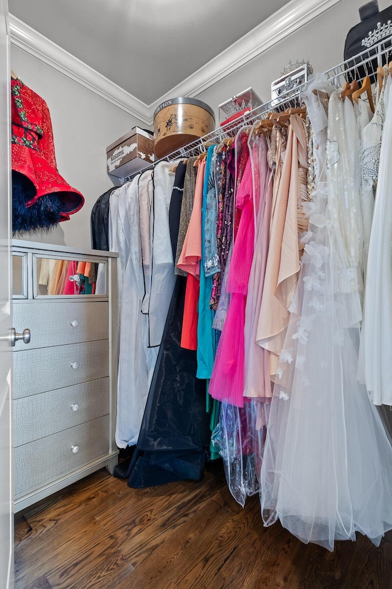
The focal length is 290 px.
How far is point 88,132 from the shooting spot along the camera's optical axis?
1.96m

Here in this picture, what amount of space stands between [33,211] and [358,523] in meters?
1.61

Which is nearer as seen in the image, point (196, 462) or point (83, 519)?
point (83, 519)

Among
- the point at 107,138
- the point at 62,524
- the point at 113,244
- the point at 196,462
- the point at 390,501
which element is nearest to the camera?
the point at 390,501

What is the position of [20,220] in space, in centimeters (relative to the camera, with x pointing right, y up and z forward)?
(-81, 34, 133)

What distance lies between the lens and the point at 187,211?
1.31 meters

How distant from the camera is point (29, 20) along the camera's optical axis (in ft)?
5.22

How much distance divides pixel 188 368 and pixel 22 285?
2.53ft

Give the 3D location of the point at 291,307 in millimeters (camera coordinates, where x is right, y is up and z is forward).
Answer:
(305, -42, 916)

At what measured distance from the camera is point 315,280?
89 cm

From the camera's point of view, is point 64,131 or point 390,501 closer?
point 390,501

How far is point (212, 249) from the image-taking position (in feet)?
3.83

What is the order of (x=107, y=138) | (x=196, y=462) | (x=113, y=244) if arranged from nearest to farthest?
(x=196, y=462), (x=113, y=244), (x=107, y=138)

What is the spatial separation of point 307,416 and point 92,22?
2.20 metres

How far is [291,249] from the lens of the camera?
93 centimetres

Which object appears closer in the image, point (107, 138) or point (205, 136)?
point (205, 136)

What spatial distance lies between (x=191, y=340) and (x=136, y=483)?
0.71 meters

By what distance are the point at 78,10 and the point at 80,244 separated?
1239 mm

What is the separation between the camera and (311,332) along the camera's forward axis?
34.2 inches

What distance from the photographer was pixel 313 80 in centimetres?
94

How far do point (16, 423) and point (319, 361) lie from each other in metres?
1.11

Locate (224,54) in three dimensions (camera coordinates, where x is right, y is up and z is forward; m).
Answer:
(0.18, 1.53, 1.83)

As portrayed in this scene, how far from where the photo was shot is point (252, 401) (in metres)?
1.05
